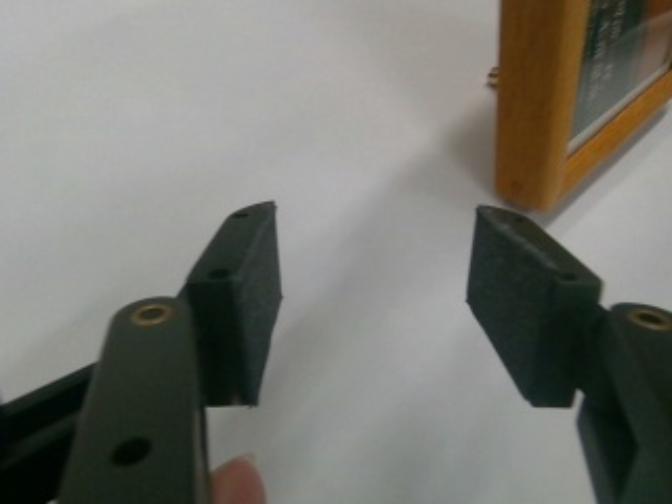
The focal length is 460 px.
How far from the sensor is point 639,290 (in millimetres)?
159

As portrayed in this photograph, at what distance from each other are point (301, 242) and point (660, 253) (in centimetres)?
13.5

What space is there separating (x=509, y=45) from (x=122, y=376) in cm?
13.3

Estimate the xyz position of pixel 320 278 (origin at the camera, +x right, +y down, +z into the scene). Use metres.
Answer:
(-0.005, 0.009, 0.148)

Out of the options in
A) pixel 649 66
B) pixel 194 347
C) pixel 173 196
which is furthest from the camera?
pixel 649 66

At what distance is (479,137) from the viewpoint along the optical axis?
19.0 centimetres

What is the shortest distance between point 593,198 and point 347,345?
0.386 ft

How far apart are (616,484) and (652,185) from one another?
16.4 centimetres

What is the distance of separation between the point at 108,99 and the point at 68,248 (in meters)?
0.067

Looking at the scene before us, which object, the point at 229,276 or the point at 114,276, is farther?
the point at 114,276

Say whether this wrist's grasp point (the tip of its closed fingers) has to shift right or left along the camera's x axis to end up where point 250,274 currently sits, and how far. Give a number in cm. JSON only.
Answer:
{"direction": "left", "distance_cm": 2.3}

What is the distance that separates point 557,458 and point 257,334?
0.097 m

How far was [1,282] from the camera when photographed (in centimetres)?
13.5

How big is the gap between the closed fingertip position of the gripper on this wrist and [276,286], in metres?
0.024

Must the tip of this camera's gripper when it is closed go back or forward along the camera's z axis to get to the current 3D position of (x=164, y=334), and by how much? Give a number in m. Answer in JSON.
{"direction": "back", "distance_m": 0.038}

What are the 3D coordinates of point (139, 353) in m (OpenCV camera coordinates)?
(-0.028, 0.015, 0.066)

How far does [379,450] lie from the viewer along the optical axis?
0.403 ft

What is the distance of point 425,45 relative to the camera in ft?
0.709

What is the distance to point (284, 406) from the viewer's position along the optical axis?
0.414 ft

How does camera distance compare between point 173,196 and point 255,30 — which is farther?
point 255,30

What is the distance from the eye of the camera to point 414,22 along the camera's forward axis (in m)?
0.223

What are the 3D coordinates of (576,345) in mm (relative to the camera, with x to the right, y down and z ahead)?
(42, 16, 78)

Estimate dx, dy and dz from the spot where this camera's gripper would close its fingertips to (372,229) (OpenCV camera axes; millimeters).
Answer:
(6, -3, 53)

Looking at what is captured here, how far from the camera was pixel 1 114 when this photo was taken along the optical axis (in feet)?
0.548

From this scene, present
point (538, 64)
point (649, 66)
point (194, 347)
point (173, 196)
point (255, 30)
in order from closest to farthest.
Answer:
point (194, 347) < point (538, 64) < point (173, 196) < point (649, 66) < point (255, 30)

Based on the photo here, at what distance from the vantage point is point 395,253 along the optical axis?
15.6 cm

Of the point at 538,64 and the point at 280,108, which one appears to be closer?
the point at 538,64
